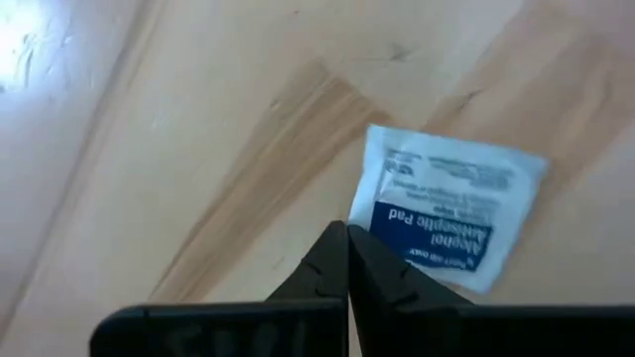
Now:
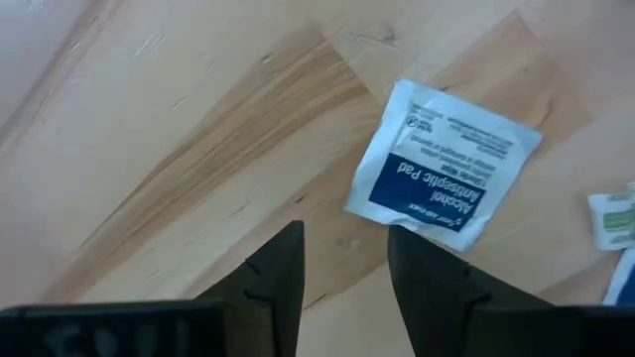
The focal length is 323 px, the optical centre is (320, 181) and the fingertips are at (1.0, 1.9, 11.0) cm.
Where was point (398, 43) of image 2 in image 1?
[409, 57]
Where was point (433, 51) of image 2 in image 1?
[450, 58]
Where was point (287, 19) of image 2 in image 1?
[288, 61]
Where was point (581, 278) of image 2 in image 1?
out of view
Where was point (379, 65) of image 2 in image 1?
[393, 86]
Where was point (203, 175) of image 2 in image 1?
[234, 235]
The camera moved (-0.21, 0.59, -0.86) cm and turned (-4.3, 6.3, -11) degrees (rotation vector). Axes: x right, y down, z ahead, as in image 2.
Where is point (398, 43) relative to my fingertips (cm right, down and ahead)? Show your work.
Same point in image 1: (409, 57)
Lens distortion: small
With the camera's turn undone = (409, 57) rotated by (4.3, -6.3, 11) degrees = (398, 49)
Disparity in y = 49 - 43 = 6 px, too small to triangulate
Depth by eye ≈ 10.4 cm
Right of the camera = (x - centre x) · depth / focal length = (398 - 320) · 10.4 / 323 = 2.5 cm
Down from the camera = (y - centre y) · depth / focal length = (43 - 181) · 10.4 / 323 = -4.4 cm
From the fingertips = (right, down, depth) - fingertips = (2.5, -4.4, 10.4) - (1.0, 1.9, 11.0) = (1.5, -6.3, -0.6) cm
Is that point where the fingertips would close? no
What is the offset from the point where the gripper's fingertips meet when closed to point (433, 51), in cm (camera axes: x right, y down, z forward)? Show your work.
Same point in image 1: (450, 58)
Lens distortion: small
With the camera's turn undone = (450, 58) rotated by (4.3, -6.3, 11) degrees = (436, 59)
Disparity in y = 59 - 51 = 8 px, too small to triangulate
Depth by eye ≈ 10.4 cm
Right of the camera = (x - centre x) · depth / focal length = (433 - 320) · 10.4 / 323 = 3.6 cm
Down from the camera = (y - centre y) · depth / focal length = (51 - 181) · 10.4 / 323 = -4.2 cm
From the fingertips = (right, down, depth) - fingertips = (3.6, -4.2, 10.4) - (1.0, 1.9, 11.0) = (2.6, -6.1, -0.6) cm
Is that point where the fingertips would close? no
